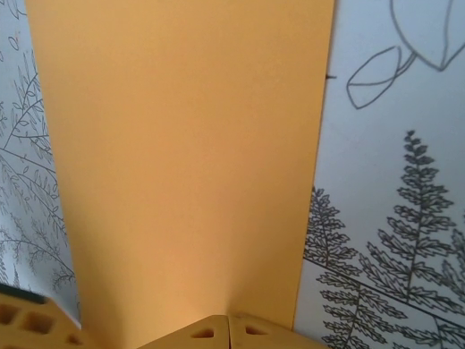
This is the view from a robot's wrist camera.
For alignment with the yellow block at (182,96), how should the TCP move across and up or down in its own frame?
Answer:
1.1 cm to the left / 5.8 cm up.
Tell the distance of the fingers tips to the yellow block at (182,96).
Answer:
6.1 cm.
